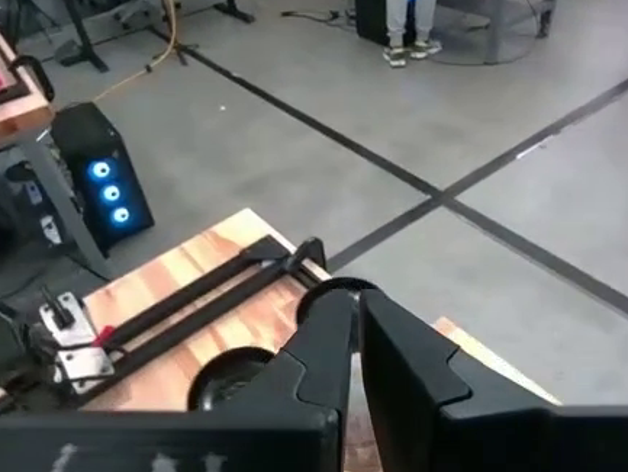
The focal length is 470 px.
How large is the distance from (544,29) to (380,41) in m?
1.14

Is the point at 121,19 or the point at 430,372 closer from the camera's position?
the point at 430,372

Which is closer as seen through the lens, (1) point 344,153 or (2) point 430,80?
(1) point 344,153

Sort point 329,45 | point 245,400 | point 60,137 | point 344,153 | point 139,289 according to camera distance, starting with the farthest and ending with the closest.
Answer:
point 329,45
point 344,153
point 60,137
point 139,289
point 245,400

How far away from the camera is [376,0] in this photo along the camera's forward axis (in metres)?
3.28

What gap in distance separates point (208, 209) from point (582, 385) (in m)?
1.68

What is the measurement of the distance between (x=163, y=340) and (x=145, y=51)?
13.018 ft

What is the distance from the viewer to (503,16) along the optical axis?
293.2 cm

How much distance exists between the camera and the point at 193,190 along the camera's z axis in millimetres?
2409

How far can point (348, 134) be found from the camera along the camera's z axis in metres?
2.65

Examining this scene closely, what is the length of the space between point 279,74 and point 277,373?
3.47m

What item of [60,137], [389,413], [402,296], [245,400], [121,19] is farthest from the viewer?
[121,19]

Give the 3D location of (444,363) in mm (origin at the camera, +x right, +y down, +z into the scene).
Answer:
(19, 19, 70)

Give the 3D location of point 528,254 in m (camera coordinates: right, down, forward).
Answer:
(0.828, 0.073, 1.813)

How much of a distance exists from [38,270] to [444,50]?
9.277ft

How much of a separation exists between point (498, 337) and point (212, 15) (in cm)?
422.3

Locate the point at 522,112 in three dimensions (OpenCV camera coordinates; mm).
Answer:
(1149, -678, 2577)

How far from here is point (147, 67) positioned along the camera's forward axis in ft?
12.26

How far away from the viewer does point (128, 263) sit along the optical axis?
205.6 cm

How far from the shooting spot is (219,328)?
679mm

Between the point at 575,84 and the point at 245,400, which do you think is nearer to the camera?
the point at 245,400

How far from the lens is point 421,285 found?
176.8 cm

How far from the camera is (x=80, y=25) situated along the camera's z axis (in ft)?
12.71
